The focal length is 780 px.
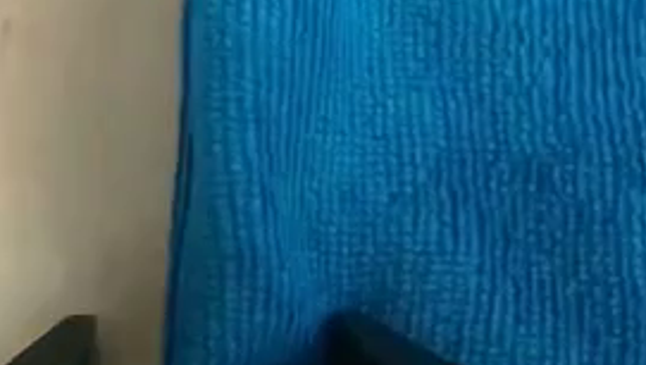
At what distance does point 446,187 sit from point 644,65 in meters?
0.030

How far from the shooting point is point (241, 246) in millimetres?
91

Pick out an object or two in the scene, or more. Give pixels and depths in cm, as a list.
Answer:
- folded blue towel (547, 149): 10.8 cm

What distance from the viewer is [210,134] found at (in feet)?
0.300

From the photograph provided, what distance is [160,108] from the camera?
94 mm

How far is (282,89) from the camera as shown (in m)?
0.095

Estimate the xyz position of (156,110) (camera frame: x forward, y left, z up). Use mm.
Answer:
(94, 21, 9)

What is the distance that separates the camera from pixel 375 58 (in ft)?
0.339

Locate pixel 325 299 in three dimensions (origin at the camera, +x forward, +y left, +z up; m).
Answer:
(0.097, 0.000, -0.014)

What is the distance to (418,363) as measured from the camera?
0.093m

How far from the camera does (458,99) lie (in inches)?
4.18

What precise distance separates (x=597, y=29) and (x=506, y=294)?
3.6 centimetres

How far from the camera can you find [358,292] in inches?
3.91

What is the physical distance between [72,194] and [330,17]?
39 millimetres

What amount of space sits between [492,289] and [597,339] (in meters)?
0.014
